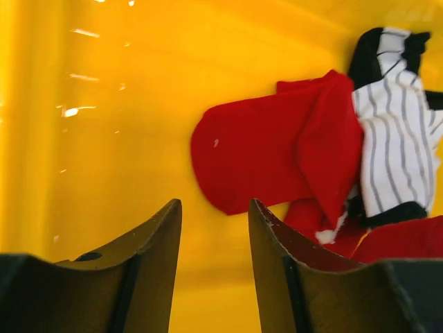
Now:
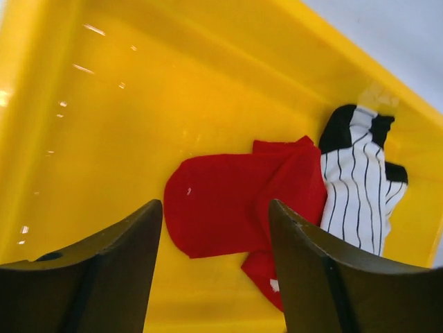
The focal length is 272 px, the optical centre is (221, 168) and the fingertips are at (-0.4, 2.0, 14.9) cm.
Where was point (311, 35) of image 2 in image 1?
out of view
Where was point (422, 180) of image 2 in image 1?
out of view
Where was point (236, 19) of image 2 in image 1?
out of view
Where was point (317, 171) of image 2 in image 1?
[350, 108]
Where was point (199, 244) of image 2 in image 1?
[235, 198]
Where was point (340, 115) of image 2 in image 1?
[367, 41]
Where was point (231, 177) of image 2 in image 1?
[259, 122]
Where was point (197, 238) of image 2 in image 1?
[232, 193]
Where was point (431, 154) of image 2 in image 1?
out of view
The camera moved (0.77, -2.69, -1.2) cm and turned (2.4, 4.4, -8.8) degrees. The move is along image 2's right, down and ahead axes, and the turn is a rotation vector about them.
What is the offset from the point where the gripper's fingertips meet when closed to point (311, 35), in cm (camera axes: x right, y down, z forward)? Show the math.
In image 1: out of view, so can't triangulate
Estimated depth ≈ 16.1 cm
Right of the camera = (x - centre x) · depth / focal length = (311 - 221) · 16.1 / 272 = 5.3 cm
Down from the camera = (y - centre y) · depth / focal length = (35 - 168) · 16.1 / 272 = -7.9 cm
Offset = (right, down, depth) - fingertips = (5.3, -7.9, 16.1) - (-0.4, 2.0, 14.9) = (5.7, -9.9, 1.2) cm
Would closing now pinch that exact spot? no
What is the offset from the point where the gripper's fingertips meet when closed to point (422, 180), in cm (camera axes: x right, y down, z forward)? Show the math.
In image 1: out of view, so can't triangulate
Estimated depth ≈ 29.3 cm
Right of the camera ≈ 22.0 cm
Down from the camera ≈ 1.2 cm
Offset = (right, down, depth) - fingertips = (22.0, 1.2, 29.3) - (-0.4, 2.0, 14.9) = (22.4, -0.8, 14.4) cm
Would closing now pinch that exact spot? no
